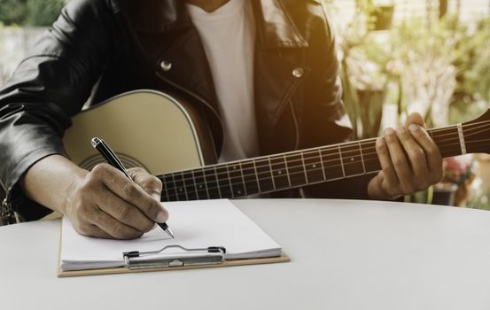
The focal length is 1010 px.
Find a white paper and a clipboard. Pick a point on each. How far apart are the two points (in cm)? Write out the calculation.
White paper: at (184, 231), depth ≈ 109.1 cm
Clipboard: at (173, 262), depth ≈ 100.0 cm
Difference across the image ≈ 2.4 cm
Depth difference = 109.1 - 100.0 = 9.1 cm
Straight-line distance = √(difference across the image² + depth difference²) = √(2.4² + 9.1²) = 9.4 cm
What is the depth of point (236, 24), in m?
1.608
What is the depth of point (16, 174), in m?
1.287
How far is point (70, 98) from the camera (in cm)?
147.2
